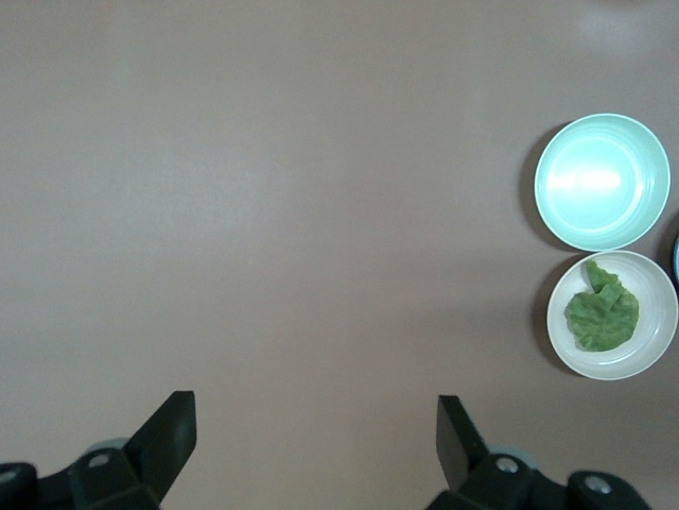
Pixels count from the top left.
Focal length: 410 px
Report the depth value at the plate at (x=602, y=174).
61.0 centimetres
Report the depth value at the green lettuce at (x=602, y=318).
62.5 centimetres
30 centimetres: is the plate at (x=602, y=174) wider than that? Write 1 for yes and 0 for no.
0
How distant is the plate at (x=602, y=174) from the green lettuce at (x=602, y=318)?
21.7 centimetres
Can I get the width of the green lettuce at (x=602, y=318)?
10.5 centimetres
